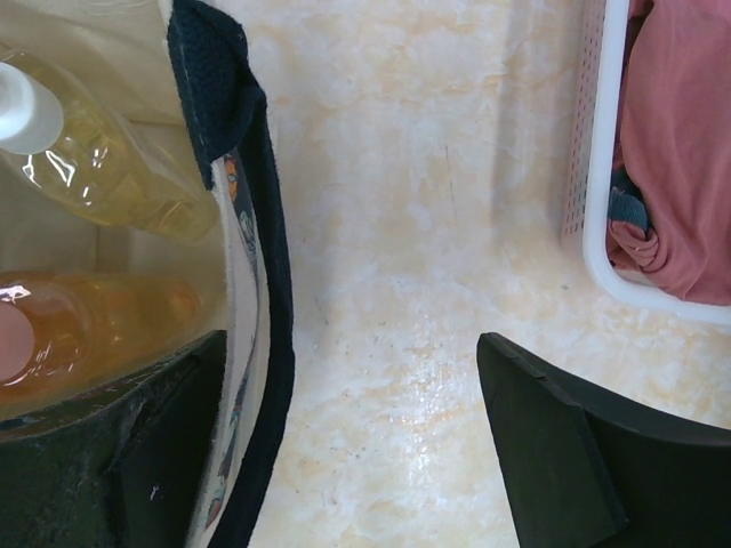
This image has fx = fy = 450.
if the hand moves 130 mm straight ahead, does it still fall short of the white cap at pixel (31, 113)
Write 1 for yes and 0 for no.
0
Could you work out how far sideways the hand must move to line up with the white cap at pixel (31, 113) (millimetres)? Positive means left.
+122
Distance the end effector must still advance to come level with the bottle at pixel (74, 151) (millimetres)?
86
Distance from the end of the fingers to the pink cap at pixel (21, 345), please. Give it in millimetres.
122
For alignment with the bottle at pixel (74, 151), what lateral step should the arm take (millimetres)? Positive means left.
+122
